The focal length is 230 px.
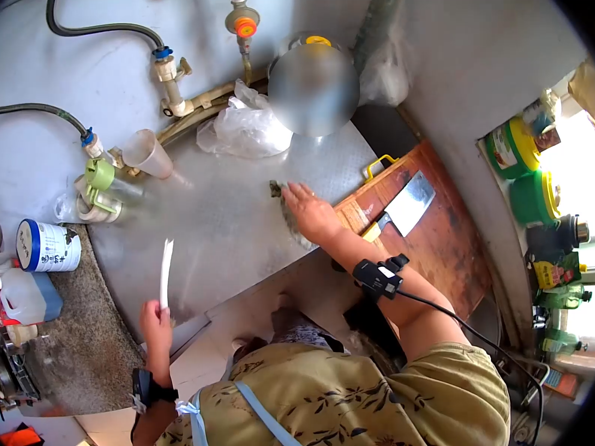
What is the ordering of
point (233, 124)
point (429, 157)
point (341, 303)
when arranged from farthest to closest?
point (341, 303), point (429, 157), point (233, 124)

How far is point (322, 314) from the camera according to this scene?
1187 mm

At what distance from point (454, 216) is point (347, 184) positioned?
1.131 ft

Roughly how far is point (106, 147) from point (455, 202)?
3.136ft

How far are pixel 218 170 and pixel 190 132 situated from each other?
0.471ft

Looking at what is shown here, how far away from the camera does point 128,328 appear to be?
0.445 m

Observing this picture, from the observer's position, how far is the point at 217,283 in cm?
48.6

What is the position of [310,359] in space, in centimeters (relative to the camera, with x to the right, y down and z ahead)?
(2.0, 18.0, 26.8)

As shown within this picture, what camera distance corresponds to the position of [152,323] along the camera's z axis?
1.157 ft

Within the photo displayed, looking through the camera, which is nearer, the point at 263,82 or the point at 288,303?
the point at 263,82

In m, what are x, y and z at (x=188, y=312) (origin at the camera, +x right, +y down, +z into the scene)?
(-0.256, 0.217, 0.479)

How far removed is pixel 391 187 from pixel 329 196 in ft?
0.518

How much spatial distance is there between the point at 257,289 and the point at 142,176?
0.816 m

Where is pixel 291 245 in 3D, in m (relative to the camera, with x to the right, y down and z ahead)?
(-0.012, 0.050, 0.510)

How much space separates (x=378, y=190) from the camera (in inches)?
20.49

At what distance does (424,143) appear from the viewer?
1.840 ft

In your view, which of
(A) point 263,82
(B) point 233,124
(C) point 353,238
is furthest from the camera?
(A) point 263,82

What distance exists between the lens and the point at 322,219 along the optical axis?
1.327ft

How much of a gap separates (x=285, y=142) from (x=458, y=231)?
0.548 meters

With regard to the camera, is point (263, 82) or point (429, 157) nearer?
point (263, 82)

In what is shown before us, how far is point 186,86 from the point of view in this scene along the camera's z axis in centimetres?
43.3

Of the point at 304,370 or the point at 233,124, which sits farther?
the point at 233,124

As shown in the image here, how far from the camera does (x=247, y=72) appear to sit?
1.340 feet
